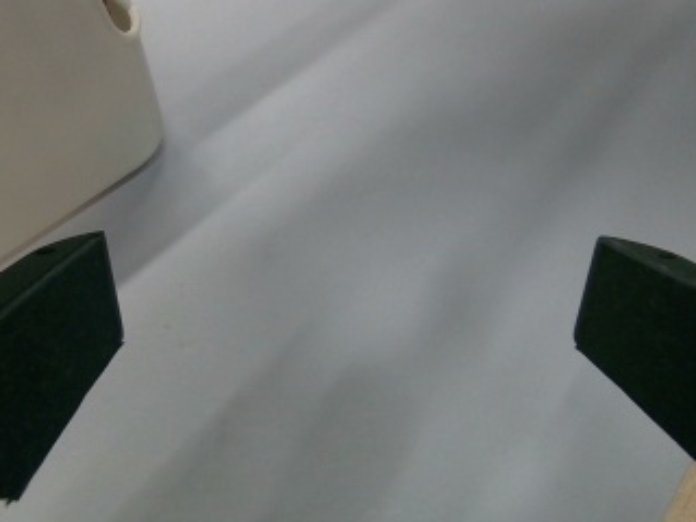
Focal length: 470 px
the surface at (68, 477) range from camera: 12.0 centimetres
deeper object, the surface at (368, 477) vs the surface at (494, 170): the surface at (494, 170)
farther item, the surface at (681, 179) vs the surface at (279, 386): the surface at (681, 179)
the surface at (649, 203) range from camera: 17.7 centimetres
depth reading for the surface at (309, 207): 17.2 centimetres
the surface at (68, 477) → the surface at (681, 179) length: 22.7 centimetres
